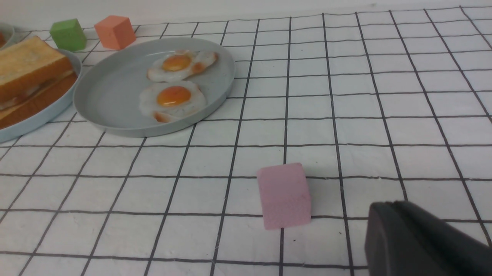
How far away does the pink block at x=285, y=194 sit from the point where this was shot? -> 24.8 centimetres
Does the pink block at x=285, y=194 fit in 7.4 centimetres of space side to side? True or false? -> True
